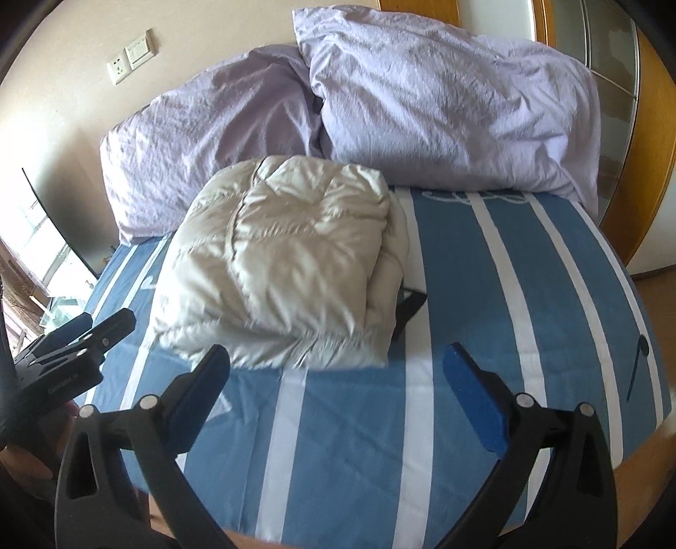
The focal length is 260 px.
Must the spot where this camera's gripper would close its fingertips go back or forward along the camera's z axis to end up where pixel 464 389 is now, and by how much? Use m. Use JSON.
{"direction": "back", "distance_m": 0.043}

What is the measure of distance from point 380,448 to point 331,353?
4.14 inches

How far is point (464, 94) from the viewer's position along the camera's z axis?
0.982 ft

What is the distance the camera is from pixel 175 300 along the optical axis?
0.698 ft

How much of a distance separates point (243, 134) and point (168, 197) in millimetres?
218

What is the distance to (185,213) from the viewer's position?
1.620 feet

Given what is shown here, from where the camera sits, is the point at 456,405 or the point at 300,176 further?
the point at 300,176

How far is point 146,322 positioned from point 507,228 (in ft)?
2.036

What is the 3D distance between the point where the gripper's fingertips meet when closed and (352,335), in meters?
0.055

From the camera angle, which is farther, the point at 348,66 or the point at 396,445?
the point at 348,66

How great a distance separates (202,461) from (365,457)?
0.183 m

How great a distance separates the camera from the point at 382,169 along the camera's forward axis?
0.417 meters

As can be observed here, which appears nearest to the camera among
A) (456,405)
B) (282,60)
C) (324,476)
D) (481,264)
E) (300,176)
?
(324,476)

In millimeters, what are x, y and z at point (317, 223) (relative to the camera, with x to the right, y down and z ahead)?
(-17, -46, 224)

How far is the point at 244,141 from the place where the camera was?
40.4 centimetres

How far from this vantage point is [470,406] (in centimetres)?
7.9

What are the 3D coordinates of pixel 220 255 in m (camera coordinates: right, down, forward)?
(-0.109, -0.020, 0.227)

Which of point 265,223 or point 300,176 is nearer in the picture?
point 265,223

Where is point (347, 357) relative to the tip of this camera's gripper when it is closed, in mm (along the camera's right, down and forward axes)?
(9, 39, 102)

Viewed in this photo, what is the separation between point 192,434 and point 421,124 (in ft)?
1.425

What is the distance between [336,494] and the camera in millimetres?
177

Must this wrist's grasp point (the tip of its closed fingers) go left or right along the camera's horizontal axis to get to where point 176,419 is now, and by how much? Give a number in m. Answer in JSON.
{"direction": "left", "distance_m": 0.051}

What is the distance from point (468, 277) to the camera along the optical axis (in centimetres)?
30.4

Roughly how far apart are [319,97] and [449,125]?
0.834 ft

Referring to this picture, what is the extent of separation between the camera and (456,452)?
18.2 centimetres

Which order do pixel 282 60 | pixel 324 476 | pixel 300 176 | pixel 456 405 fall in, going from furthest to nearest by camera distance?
1. pixel 282 60
2. pixel 300 176
3. pixel 456 405
4. pixel 324 476

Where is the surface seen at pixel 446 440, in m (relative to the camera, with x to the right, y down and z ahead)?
(0.103, 0.155, 0.193)
